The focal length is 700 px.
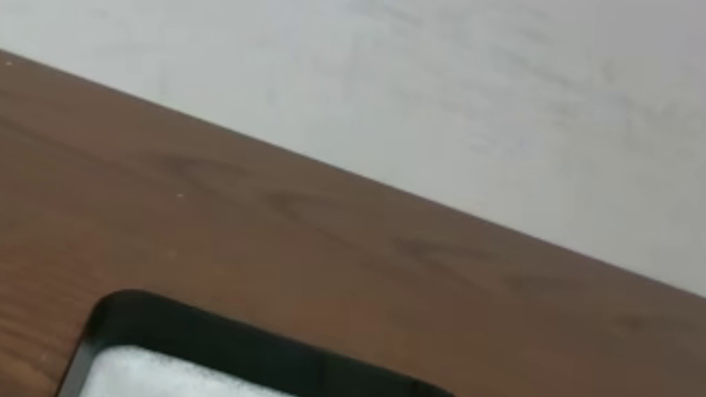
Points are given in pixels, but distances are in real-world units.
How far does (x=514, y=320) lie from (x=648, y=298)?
20.0cm

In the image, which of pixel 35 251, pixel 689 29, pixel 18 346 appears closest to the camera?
pixel 18 346

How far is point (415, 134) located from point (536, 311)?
177mm

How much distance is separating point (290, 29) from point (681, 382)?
39.4cm

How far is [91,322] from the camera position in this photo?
290 mm

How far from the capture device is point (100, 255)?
14.90 inches

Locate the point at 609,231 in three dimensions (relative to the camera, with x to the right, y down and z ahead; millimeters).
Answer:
(232, 32, 682)

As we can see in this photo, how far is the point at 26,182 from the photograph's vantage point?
1.333 ft

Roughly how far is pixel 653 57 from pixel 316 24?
271 millimetres

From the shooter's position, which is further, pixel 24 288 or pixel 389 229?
pixel 389 229

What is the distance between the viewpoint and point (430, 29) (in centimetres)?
57.1

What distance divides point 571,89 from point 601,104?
0.031 metres

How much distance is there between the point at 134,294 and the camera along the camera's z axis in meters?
0.302

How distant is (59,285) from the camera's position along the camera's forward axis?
0.343 meters

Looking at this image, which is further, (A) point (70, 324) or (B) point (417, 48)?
(B) point (417, 48)

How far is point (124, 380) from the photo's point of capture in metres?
0.295

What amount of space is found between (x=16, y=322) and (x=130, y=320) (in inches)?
2.26

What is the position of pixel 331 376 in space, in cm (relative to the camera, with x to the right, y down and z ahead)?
(-1.1, 8.4, 32.9)

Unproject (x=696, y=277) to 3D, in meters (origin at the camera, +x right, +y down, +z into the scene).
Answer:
(0.323, 0.077, 0.717)

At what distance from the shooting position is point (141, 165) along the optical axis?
48.2 centimetres

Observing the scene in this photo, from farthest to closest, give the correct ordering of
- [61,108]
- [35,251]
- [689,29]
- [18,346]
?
[689,29] > [61,108] > [35,251] > [18,346]

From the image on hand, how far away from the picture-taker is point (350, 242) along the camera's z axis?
513 mm
